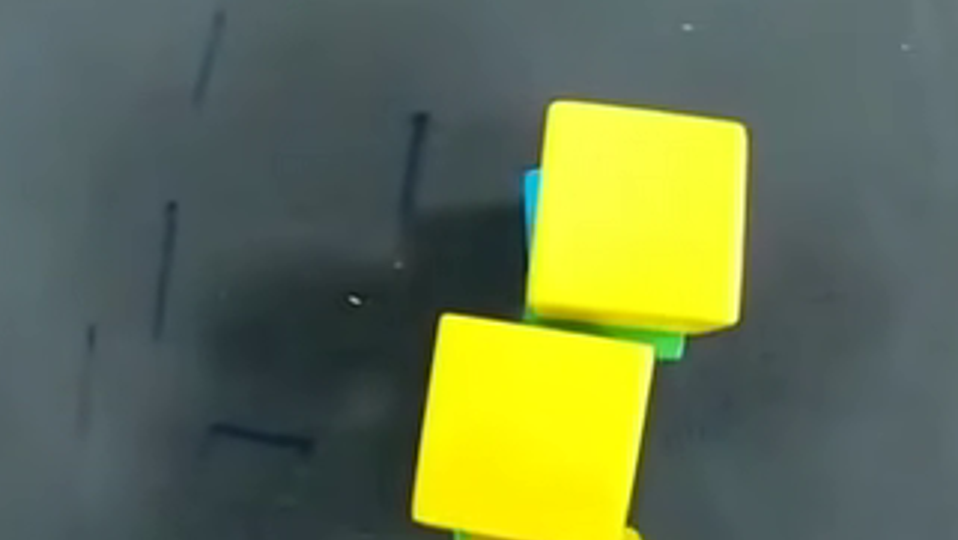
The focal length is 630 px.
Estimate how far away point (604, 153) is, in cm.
8.8
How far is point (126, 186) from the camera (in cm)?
18.2
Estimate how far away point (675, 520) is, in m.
0.172
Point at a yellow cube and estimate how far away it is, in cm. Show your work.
Position in the image: (643, 186)
Edge pixels: (539, 207), (741, 230)
Size in pixels = sqrt((741 - 539)^2 + (230 - 207)^2) = 203 px
True size: about 2.9 cm
Distance = focal length * true size / size in pixels = 630 * 2.9 / 203 = 9.0 cm
